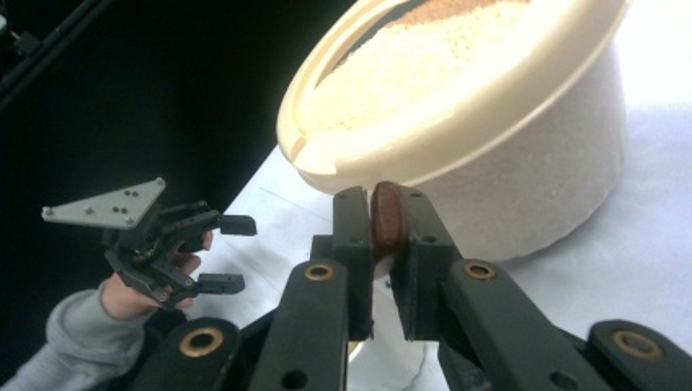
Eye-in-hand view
Locate any container with one point. Write "unknown" for anything that's not in the picture.
=> (524, 155)
What depth would a depth sensor at the camera report for pixel (474, 188) (centimetres)?
=> Roughly 16.7 cm.
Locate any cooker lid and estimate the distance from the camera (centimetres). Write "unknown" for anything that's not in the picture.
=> unknown
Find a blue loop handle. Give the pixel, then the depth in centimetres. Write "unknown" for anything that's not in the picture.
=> unknown
